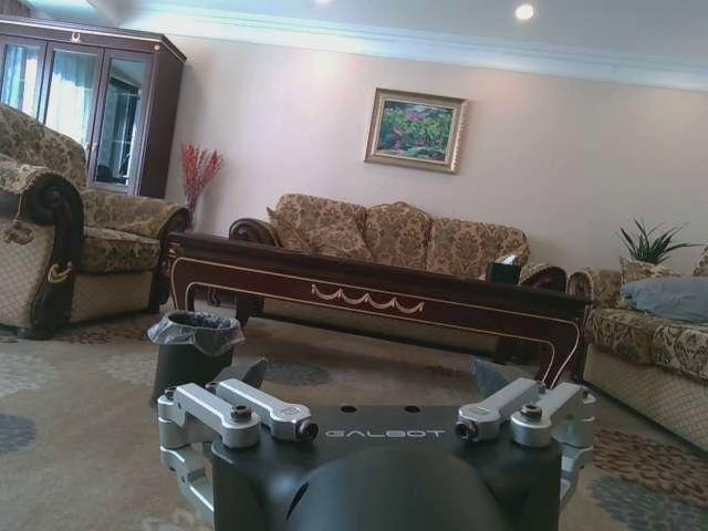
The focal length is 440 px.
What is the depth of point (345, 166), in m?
3.850
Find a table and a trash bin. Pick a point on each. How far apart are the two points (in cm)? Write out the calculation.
Table: pixel (377, 298), depth ≈ 174.8 cm
Trash bin: pixel (193, 351), depth ≈ 121.4 cm
Offset in the image plane ≈ 56.5 cm
Depth offset = 174.8 − 121.4 = 53.4 cm
Total distance = √(offset in the image plane² + depth offset²) = √(56.5² + 53.4²) = 77.7 cm
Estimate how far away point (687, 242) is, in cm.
353.0
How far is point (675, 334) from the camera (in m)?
1.664
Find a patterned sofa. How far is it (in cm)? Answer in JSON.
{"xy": [388, 237], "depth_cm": 350.3}
